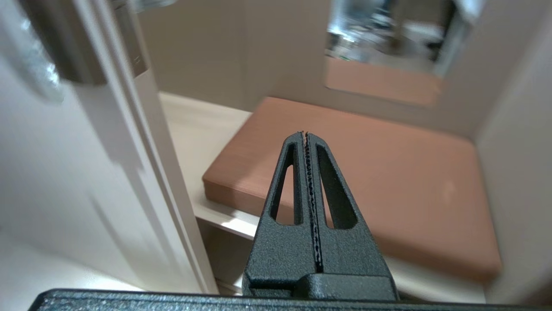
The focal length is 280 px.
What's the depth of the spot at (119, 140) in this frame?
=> 45.8cm
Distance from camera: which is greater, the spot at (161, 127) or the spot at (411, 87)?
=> the spot at (411, 87)
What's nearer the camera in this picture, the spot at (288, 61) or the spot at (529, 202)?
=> the spot at (529, 202)
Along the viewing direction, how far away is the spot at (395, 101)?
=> 85.9cm
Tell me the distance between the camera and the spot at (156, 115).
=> 43.5cm
